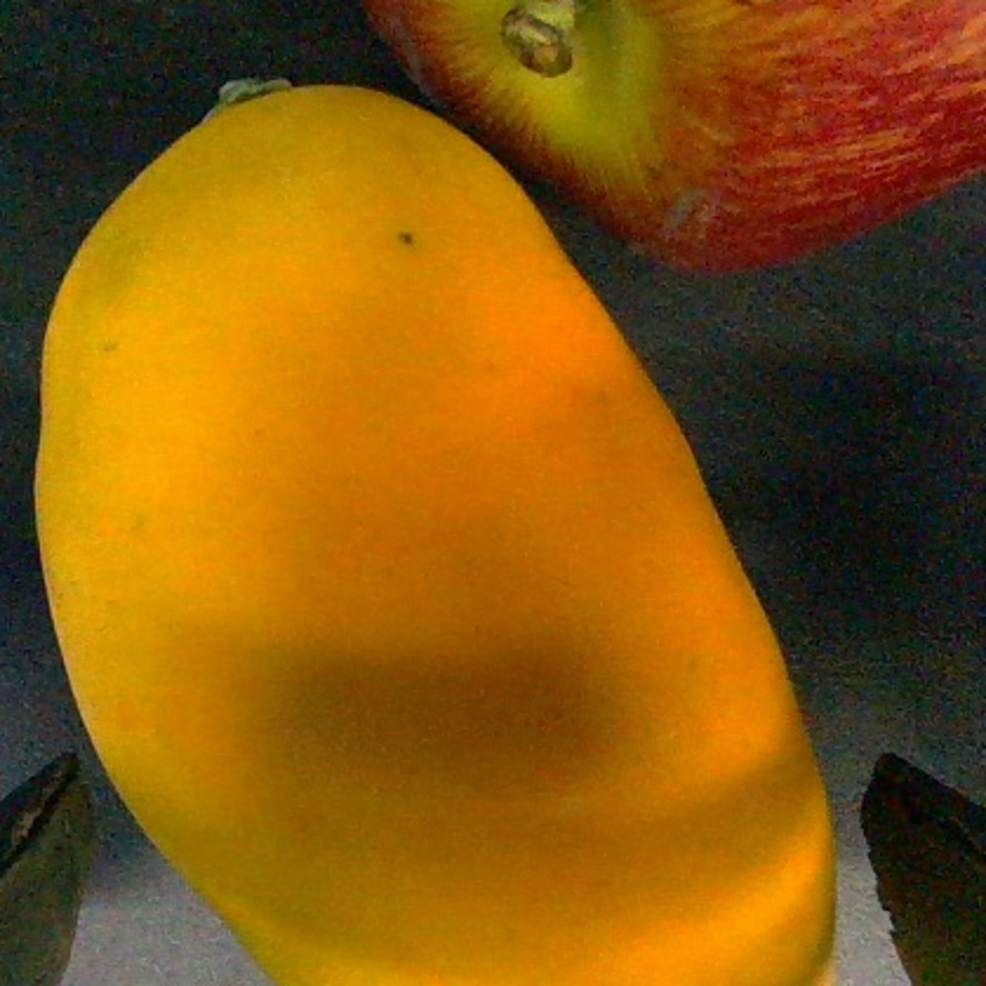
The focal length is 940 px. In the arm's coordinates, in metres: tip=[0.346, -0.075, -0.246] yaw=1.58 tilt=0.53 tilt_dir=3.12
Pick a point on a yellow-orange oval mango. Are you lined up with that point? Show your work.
Yellow-orange oval mango: at (429, 584)
Where the gripper would land: (455, 779)
Gap right in the image ≈ -0.006 m
Gap up in the image ≈ 0.021 m
Image right, in the arm's axes = (cos(yaw), sin(yaw)) = (cos(1.58), sin(1.58)) = (-0.009, 1.000)
Image up, in the arm's axes = (-sin(yaw), cos(yaw)) = (-1.000, -0.009)
Move = gap right · image right + gap up · image up = -0.006 · (-0.009, 1.000) + 0.021 · (-1.000, -0.009) = (-0.021, -0.006) m
Target = tip + move = (0.346, -0.075) + (-0.021, -0.006) = (0.325, -0.081) m
Distance to move = √((-0.021)² + (-0.006)²) = 0.022 m
Lined up (within 0.02 m)? 0.022 ≥ 0.02, so no
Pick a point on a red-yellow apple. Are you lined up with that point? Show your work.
Red-yellow apple: at (782, 114)
Where the gripper would land: (455, 779)
Gap right in the image ≈ 0.020 m
Gap up in the image ≈ 0.056 m
Image right, in the arm's axes = (cos(yaw), sin(yaw)) = (cos(1.58), sin(1.58)) = (-0.009, 1.000)
Image up, in the arm's axes = (-sin(yaw), cos(yaw)) = (-1.000, -0.009)
Move = gap right · image right + gap up · image up = 0.020 · (-0.009, 1.000) + 0.056 · (-1.000, -0.009) = (-0.056, 0.019) m
Target = tip + move = (0.346, -0.075) + (-0.056, 0.019) = (0.290, -0.056) m
Distance to move = √((-0.056)² + 0.019²) = 0.059 m
Lined up (within 0.02 m)? 0.059 ≥ 0.02, so no
